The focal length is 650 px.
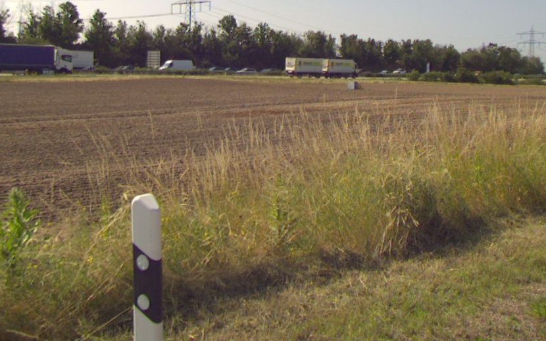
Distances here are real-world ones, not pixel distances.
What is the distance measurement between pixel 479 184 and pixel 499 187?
0.84ft

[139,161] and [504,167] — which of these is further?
[139,161]

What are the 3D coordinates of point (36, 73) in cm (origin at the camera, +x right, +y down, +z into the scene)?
(-2870, -1125, 7662)

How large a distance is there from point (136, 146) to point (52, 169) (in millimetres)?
4304

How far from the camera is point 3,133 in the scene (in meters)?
21.5

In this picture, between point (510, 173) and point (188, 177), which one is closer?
point (510, 173)

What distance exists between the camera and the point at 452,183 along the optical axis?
8340 millimetres

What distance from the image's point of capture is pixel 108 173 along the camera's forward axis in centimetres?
1364

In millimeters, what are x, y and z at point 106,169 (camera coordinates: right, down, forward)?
(-3607, -20, 14055)

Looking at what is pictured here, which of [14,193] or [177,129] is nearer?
[14,193]

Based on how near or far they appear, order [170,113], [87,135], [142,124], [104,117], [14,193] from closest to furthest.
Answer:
[14,193]
[87,135]
[142,124]
[104,117]
[170,113]

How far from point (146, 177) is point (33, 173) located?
2416 mm

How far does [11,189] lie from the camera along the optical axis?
38.2 feet

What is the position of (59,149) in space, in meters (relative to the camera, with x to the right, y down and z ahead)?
(-5.77, -0.54, 17.36)

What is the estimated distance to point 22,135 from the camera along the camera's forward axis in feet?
69.4

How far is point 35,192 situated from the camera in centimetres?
1148

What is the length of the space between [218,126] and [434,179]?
1618 cm

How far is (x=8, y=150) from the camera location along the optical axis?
55.1 ft

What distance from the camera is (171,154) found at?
54.7 feet

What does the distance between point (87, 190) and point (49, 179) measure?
1.48 metres

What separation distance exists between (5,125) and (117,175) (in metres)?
11.8

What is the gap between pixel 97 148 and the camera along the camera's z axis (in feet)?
57.6

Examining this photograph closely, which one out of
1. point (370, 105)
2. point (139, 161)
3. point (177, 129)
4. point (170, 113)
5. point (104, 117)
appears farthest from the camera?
point (370, 105)
